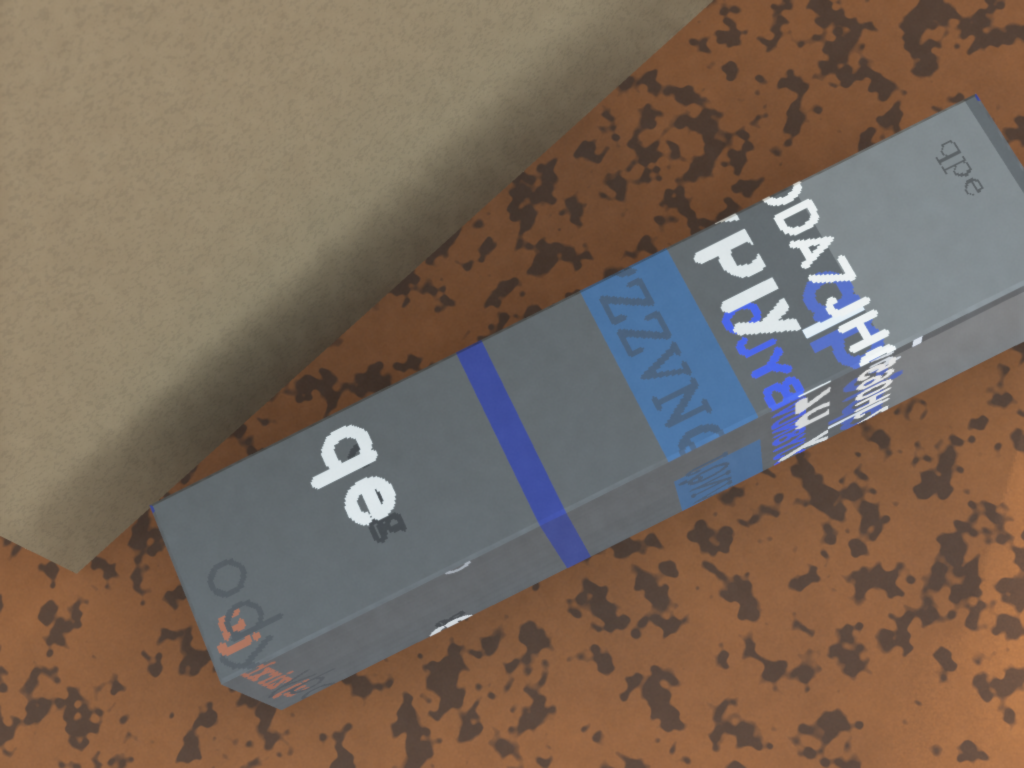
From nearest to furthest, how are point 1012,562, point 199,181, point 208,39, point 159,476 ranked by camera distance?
1. point 208,39
2. point 199,181
3. point 1012,562
4. point 159,476

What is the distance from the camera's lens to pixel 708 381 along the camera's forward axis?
347 millimetres

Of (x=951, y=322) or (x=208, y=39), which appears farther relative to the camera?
(x=951, y=322)

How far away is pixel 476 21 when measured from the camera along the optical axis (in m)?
0.35

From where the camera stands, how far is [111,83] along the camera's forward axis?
28.2 centimetres

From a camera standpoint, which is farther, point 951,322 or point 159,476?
point 159,476

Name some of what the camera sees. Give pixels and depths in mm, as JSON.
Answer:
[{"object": "box", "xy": [606, 410], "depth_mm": 349}]

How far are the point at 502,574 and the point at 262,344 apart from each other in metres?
0.07

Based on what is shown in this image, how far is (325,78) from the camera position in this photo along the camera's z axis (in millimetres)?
326

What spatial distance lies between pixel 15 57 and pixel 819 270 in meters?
0.17

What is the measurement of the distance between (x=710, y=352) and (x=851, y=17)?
11.2cm

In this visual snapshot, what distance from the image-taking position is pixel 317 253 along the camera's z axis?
37.3 centimetres

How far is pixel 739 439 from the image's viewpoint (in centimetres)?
35.3

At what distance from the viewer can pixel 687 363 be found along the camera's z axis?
13.75 inches

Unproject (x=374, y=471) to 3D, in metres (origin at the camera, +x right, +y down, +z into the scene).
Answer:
(-0.028, 0.018, 0.353)

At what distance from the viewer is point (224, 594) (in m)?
0.35

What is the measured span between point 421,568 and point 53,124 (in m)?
0.12

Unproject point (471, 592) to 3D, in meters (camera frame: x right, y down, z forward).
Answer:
(-0.009, 0.044, 0.367)
